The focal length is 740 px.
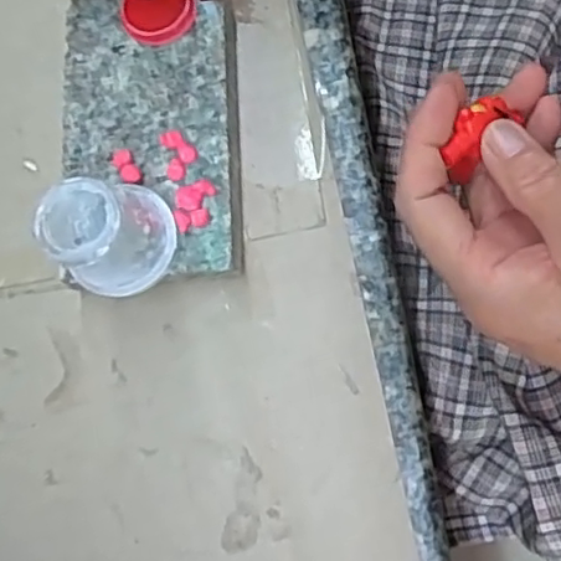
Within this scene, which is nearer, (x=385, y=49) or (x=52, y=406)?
(x=52, y=406)

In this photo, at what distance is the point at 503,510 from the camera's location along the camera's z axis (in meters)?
0.360

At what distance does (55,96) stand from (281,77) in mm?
89

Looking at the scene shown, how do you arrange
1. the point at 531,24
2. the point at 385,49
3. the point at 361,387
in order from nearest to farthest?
1. the point at 361,387
2. the point at 531,24
3. the point at 385,49

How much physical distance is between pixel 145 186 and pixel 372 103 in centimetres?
17.3

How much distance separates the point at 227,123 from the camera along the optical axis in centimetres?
27.3

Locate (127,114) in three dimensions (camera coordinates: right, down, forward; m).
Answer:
(-0.055, -0.062, 0.280)

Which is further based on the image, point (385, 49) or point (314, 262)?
point (385, 49)

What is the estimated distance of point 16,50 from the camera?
1.019ft

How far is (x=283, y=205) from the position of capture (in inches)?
11.19

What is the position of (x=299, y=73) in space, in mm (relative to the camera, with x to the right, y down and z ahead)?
(8, -82, 289)

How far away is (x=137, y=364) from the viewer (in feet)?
0.949

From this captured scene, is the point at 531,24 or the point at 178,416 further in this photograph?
the point at 531,24

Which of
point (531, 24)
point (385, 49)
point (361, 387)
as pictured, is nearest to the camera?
point (361, 387)

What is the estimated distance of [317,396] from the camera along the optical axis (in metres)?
0.276

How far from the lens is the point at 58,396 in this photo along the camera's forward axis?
0.959 ft

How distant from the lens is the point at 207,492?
11.02 inches

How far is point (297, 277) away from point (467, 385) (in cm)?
11.7

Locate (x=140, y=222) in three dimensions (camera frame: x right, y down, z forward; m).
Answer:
(-0.043, -0.020, 0.249)

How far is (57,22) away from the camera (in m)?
0.306

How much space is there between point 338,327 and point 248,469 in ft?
0.189

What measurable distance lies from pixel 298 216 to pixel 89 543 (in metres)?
0.132

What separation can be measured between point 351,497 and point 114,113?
162 mm
